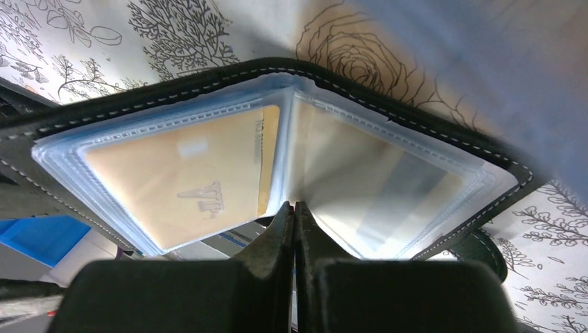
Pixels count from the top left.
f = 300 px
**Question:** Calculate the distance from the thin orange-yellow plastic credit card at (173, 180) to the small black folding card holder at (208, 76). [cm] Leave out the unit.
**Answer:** 3.9

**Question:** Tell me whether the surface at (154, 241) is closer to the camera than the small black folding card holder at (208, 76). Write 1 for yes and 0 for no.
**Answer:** 0

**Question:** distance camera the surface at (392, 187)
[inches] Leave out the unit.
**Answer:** 4.2

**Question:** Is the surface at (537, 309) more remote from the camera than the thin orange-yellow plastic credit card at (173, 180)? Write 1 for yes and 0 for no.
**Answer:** 1

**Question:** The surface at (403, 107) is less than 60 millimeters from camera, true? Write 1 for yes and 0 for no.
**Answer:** 0

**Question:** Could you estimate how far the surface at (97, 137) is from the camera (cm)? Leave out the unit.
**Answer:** 7.6

